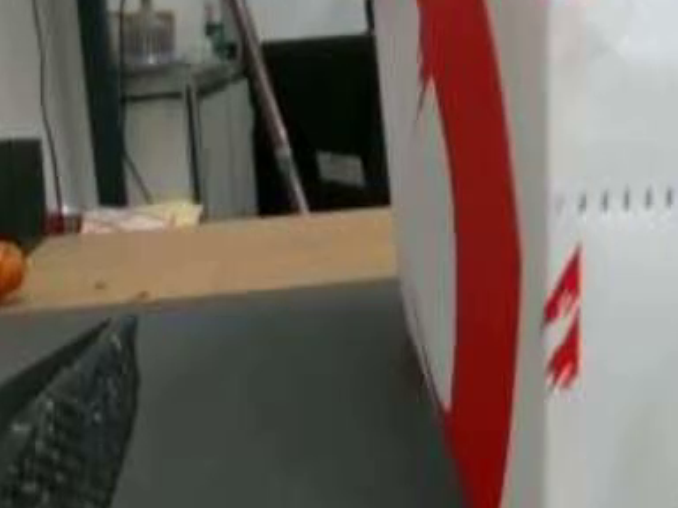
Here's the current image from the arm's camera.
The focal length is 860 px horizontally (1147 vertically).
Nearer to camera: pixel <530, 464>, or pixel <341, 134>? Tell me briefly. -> The nearer one is pixel <530, 464>.
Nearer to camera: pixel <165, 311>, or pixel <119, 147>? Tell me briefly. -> The nearer one is pixel <165, 311>.
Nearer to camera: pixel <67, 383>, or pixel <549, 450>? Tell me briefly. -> The nearer one is pixel <67, 383>.
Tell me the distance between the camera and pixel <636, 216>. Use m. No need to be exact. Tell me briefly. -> 0.17 meters from the camera.
